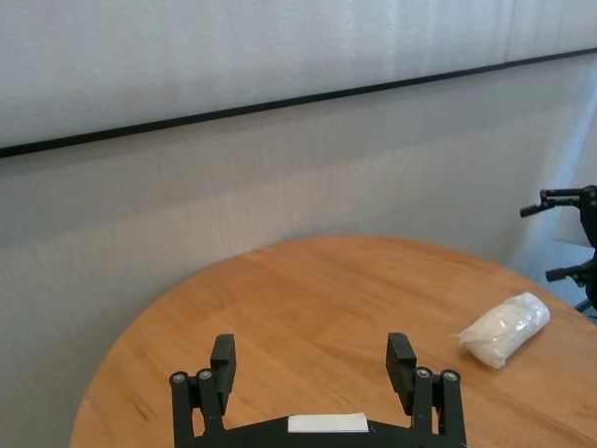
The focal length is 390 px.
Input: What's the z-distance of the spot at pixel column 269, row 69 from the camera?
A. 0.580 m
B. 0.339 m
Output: A. 0.580 m
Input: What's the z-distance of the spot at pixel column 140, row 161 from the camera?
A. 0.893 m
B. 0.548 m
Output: B. 0.548 m
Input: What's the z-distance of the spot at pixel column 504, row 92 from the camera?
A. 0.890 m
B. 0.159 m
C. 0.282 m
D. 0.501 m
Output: A. 0.890 m
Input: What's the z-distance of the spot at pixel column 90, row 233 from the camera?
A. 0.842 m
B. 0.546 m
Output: B. 0.546 m
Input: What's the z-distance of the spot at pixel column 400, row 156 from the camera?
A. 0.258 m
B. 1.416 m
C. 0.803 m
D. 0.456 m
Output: C. 0.803 m
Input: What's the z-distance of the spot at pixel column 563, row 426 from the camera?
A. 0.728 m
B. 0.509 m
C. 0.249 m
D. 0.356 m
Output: D. 0.356 m
